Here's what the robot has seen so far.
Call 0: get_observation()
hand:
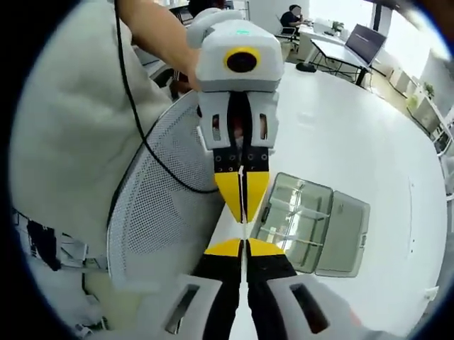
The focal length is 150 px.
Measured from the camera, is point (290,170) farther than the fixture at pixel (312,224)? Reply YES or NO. YES.
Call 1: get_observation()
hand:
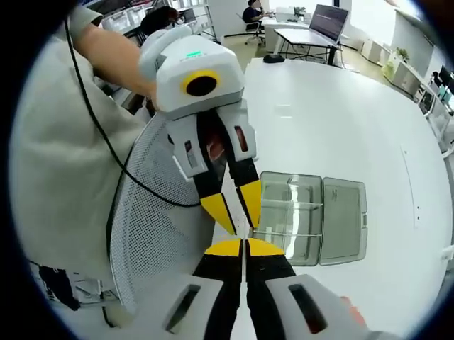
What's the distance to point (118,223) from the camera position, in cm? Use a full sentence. The camera is separated from point (118,223) by 16.1 cm.
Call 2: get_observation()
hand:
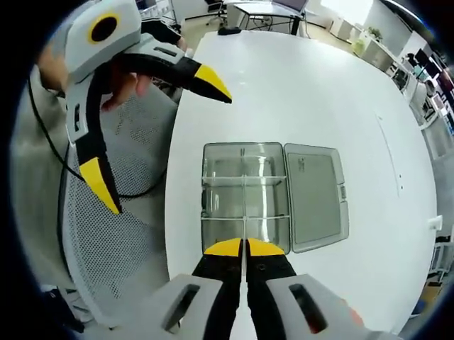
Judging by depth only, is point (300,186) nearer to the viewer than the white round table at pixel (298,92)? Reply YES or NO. YES.
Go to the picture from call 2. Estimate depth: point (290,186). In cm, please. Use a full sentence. The distance from the camera to point (290,186) comes out to 20.3 cm.
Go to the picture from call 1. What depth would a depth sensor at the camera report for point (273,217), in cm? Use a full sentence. Point (273,217) has a depth from the camera of 27.3 cm.
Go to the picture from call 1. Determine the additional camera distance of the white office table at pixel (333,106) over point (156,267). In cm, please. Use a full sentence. Subtracting the depth of point (156,267) from that of the white office table at pixel (333,106) gives 17.6 cm.
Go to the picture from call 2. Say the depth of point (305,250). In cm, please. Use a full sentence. The distance between the lens and point (305,250) is 17.3 cm.
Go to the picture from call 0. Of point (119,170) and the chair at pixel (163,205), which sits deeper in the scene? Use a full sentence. Comparing the chair at pixel (163,205) and point (119,170), the more distant object is the chair at pixel (163,205).
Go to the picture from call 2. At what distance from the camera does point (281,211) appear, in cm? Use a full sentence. Point (281,211) sits 21.2 cm from the camera.
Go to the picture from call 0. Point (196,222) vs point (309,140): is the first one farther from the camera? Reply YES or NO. NO.
